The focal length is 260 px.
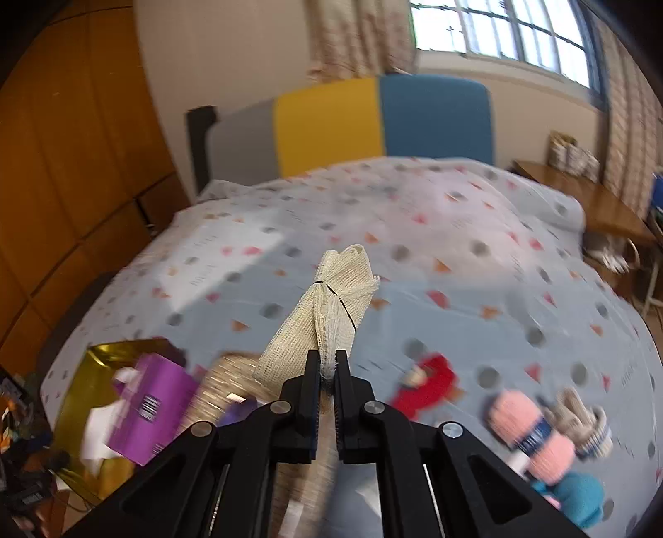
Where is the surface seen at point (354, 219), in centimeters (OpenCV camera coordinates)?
(6.7, -16.0, 57.1)

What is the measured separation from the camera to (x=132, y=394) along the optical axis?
15.4 centimetres

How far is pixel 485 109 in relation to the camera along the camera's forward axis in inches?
21.42

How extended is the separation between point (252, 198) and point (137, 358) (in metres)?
0.61

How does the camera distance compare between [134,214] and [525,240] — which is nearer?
[525,240]

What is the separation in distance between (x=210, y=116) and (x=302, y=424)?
1.36 m

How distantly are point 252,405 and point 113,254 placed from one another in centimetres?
130.5

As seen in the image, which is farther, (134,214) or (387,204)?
(134,214)

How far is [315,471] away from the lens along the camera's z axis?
0.487 feet

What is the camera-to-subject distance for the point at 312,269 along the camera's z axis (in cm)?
46.9

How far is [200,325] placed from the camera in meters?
0.40

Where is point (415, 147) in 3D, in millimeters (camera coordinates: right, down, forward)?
(286, -448, 684)

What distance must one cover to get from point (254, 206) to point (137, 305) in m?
0.42

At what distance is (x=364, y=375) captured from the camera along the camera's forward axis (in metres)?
0.29

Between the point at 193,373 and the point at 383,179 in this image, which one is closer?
the point at 193,373

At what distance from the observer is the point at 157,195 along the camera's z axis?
1173mm

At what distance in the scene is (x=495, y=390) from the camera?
232mm
